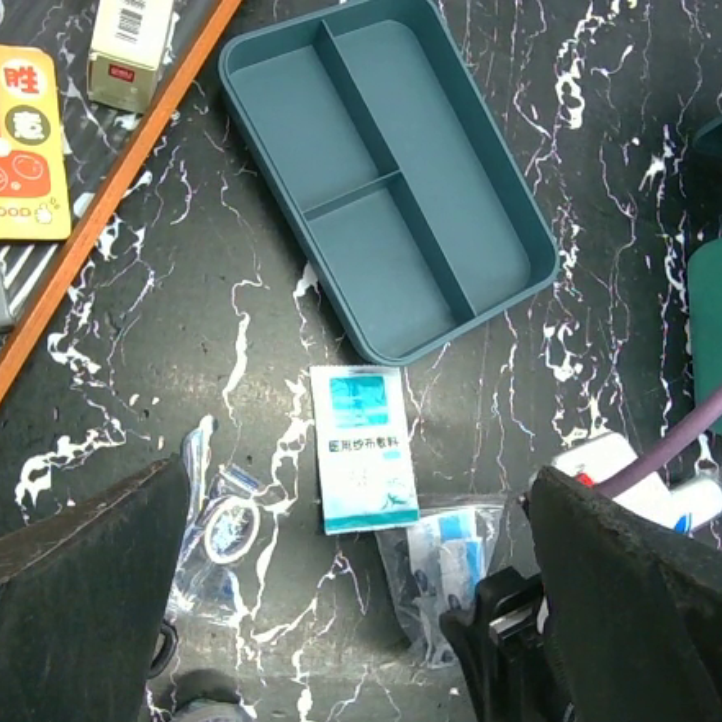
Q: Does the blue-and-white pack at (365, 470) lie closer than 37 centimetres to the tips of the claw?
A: Yes
